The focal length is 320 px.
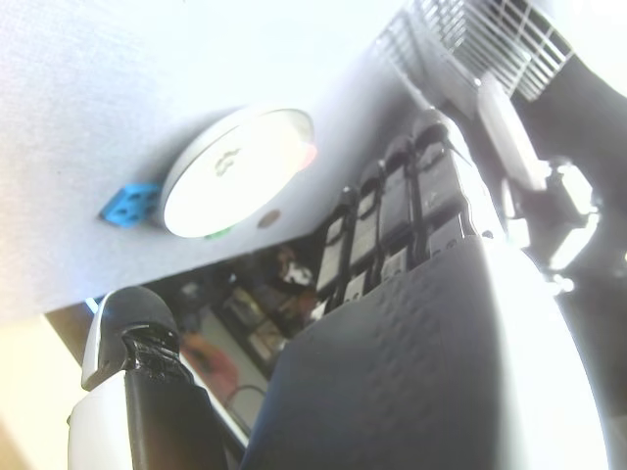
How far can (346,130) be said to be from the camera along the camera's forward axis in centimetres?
48.9

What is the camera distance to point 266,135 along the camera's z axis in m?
0.321

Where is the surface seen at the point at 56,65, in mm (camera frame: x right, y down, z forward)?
(-136, -90, 153)

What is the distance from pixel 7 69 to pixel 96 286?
0.267m

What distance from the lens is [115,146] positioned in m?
0.218

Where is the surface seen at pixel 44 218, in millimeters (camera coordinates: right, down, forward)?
(-206, -22, 224)

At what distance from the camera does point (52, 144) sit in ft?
0.606

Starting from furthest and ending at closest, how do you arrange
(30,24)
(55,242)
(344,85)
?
1. (344,85)
2. (55,242)
3. (30,24)

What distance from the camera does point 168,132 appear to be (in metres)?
0.243

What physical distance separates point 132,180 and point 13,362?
16.44 inches

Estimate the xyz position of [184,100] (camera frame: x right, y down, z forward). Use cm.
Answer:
(-10.7, -10.7, 22.9)

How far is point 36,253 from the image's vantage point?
246 mm

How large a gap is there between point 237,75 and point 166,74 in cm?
5.9

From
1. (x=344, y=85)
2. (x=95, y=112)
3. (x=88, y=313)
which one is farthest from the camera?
(x=88, y=313)

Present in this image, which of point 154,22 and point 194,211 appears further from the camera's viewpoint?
point 194,211

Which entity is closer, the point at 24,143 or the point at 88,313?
the point at 24,143

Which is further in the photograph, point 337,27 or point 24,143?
point 337,27

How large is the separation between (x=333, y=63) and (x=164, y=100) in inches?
7.07

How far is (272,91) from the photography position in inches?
11.49

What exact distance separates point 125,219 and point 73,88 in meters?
0.135

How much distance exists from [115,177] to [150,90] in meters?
0.078

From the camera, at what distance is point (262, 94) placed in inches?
11.22

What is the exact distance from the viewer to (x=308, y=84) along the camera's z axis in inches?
12.73
